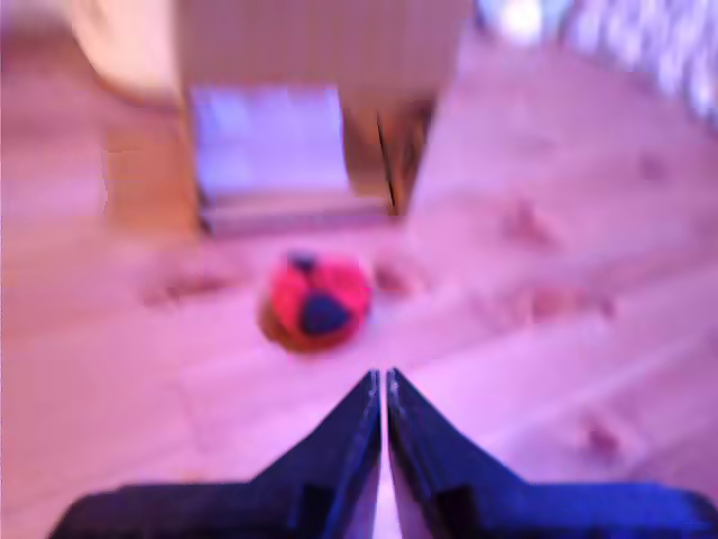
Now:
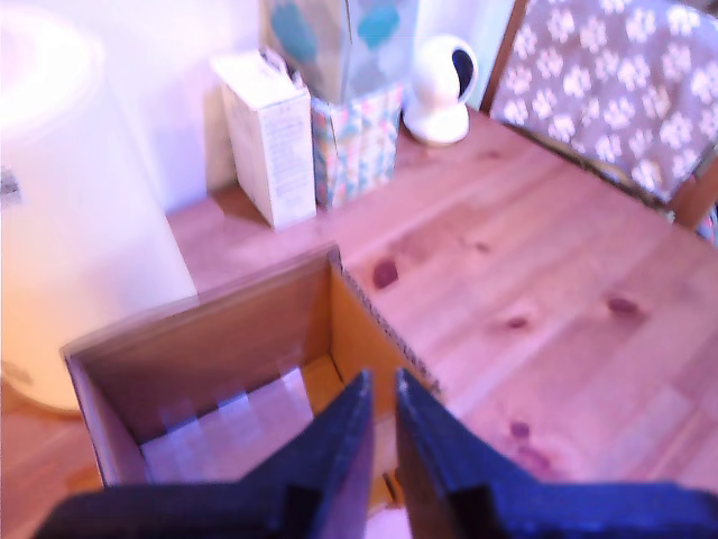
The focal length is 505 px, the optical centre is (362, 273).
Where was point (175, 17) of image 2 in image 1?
out of view
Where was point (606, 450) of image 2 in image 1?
[599, 267]
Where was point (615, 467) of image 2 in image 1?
[604, 278]
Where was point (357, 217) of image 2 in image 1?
hidden
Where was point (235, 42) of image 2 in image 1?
out of view
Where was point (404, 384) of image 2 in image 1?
on the gripper
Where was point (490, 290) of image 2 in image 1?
[526, 152]
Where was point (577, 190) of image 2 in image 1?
[628, 114]
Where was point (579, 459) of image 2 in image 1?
[572, 265]
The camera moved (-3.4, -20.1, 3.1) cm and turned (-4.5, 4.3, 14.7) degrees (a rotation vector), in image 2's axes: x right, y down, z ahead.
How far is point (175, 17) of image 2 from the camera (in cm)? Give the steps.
In image 1: out of view, so can't triangulate
Depth ≈ 39.8 cm
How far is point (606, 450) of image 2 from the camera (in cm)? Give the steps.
In image 1: (599, 267)
Lens distortion: small
Corrected for the turn = (599, 267) rotated by (4.5, -4.3, -14.7) degrees = (542, 174)
Shift in y = 174 − 450 = -276 px
Pixels from centre = 174 − 273 = -99 px
Depth = (focal length × move down − pixels from centre × move ahead) / shift = (505 × (-20.1) − (-99) × 3.1) / (-276) = (-10150.5 − (-306.9)) / (-276) = -9843.6 / (-276) = 35.7 cm
